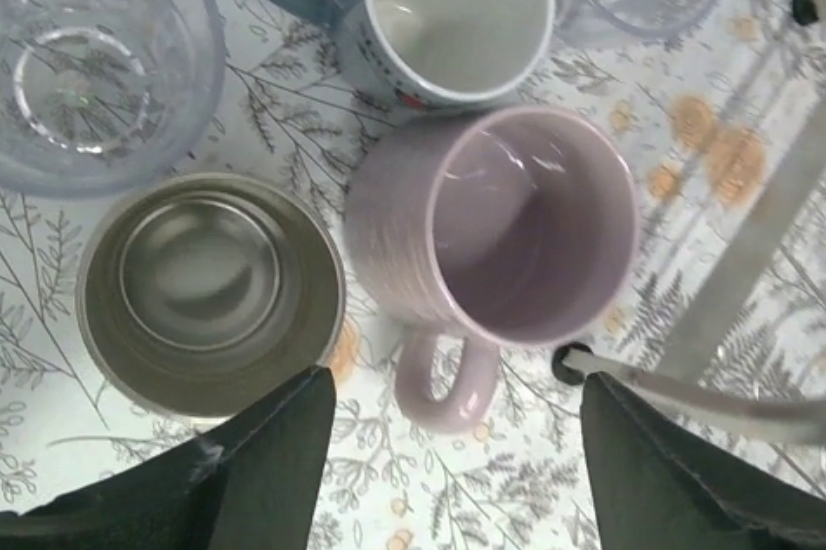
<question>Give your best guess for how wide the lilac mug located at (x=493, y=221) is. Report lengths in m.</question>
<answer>0.114 meters</answer>
